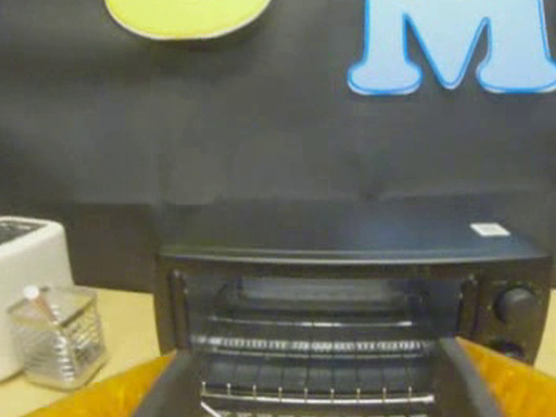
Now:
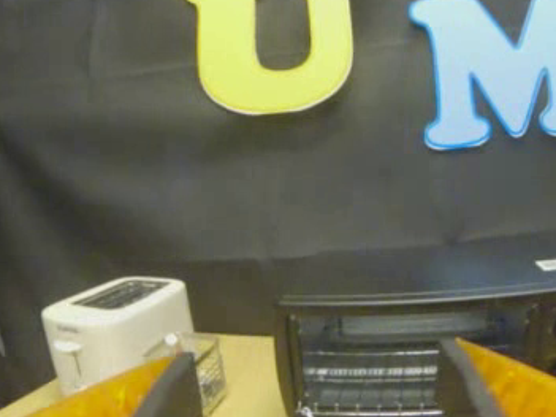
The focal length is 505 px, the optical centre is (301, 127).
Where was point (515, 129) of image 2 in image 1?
[449, 79]
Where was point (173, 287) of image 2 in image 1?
[49, 231]
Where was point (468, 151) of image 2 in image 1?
[394, 99]
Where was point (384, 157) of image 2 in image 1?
[300, 98]
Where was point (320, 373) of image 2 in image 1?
[213, 342]
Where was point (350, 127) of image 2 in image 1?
[266, 62]
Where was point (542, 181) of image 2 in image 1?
[473, 140]
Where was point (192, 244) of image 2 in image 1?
[79, 184]
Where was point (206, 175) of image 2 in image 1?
[99, 107]
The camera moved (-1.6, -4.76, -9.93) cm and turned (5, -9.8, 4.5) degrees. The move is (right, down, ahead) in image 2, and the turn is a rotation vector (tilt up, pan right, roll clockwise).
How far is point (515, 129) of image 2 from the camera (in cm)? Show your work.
Match in image 1: (449, 79)
Lens distortion: too large to triangulate
Estimated depth ≈ 85.9 cm
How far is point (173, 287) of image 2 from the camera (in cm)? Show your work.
Match in image 1: (49, 231)
Lens distortion: too large to triangulate
Estimated depth ≈ 72.5 cm
